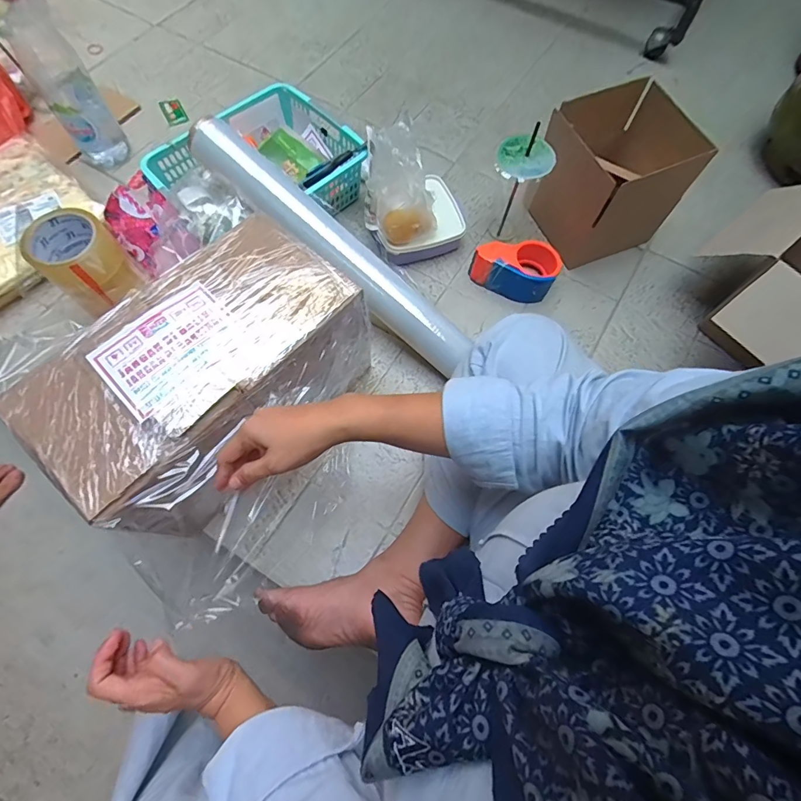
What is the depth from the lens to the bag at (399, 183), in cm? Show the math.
Edges: (373, 126), (399, 248)
Physical size parallel to the image plane ≈ 19.7 cm
Apparent size = √((399 − 373)² + (248 − 126)²) = 125 px
Focal length ≈ 430 px
Depth = focal length × physical size ÷ apparent size = 430 × 19.7 ÷ 125 = 67.8 cm
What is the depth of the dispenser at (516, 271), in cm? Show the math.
Edges: (468, 270), (561, 270)
Physical size parallel to the image plane ≈ 15.6 cm
Apparent size = 561 − 468 = 93 px
Depth = focal length × physical size ÷ apparent size = 430 × 15.6 ÷ 93 = 72.1 cm
